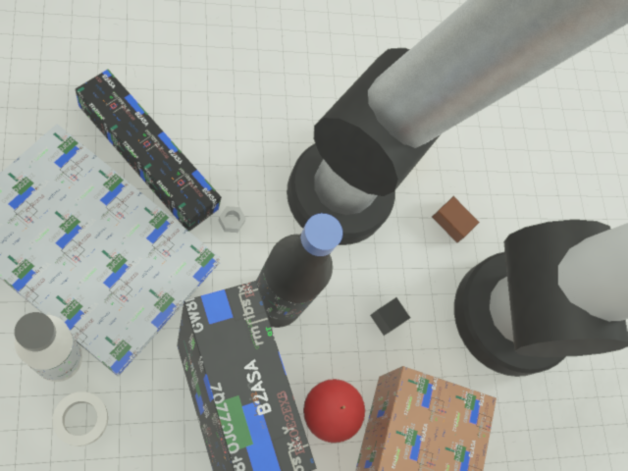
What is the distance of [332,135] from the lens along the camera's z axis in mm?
615

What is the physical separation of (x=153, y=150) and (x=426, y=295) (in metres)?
0.345

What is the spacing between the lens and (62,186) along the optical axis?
0.724 m

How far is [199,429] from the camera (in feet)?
2.275

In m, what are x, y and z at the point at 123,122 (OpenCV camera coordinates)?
(-0.205, -0.122, 0.739)

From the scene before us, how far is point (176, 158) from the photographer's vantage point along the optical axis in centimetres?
73.9

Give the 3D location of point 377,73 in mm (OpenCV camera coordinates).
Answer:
(56, -145, 614)

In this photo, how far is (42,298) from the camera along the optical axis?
684 millimetres

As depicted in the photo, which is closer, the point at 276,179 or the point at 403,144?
the point at 403,144

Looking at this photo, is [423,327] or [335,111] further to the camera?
[423,327]

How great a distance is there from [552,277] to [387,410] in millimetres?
205

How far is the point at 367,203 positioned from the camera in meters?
0.748

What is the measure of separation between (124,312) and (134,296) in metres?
0.019

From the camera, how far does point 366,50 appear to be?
0.885 m

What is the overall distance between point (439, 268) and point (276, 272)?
26.8cm

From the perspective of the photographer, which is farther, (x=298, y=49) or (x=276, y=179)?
(x=298, y=49)

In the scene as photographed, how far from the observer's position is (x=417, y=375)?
0.675 metres
